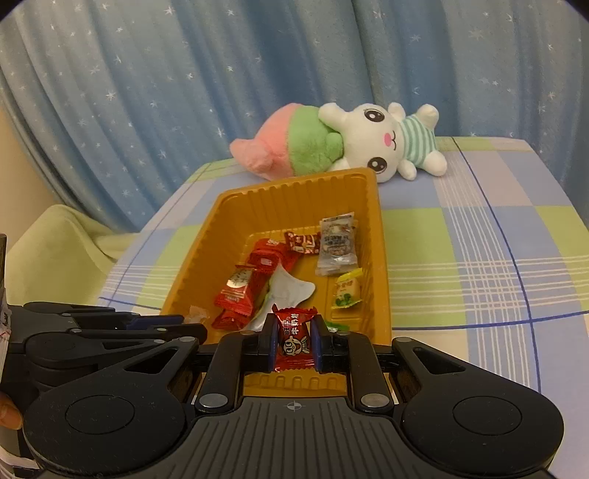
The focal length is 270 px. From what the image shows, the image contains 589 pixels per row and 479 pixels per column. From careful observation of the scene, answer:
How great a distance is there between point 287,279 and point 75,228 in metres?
1.21

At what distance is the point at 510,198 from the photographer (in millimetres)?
295

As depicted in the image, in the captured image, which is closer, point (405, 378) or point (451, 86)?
point (405, 378)

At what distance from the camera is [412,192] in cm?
36.5

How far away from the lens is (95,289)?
105.0 cm

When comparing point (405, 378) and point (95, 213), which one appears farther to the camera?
point (95, 213)

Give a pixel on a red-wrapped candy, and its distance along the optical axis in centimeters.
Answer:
[294,339], 12.7 centimeters

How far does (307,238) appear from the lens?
32.6 cm

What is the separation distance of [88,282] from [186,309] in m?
1.14

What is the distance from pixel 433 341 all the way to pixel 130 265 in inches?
19.66

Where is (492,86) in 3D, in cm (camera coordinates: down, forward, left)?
(-34.2, 36.9, -40.4)

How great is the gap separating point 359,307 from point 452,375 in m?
0.21

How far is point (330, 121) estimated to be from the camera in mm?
373

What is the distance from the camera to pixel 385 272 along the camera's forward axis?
20.7cm

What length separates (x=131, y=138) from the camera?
2.352 ft

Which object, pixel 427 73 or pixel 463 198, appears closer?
pixel 463 198

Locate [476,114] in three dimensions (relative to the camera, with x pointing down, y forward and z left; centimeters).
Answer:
(-29.7, 43.3, -38.8)

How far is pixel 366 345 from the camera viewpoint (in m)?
0.09
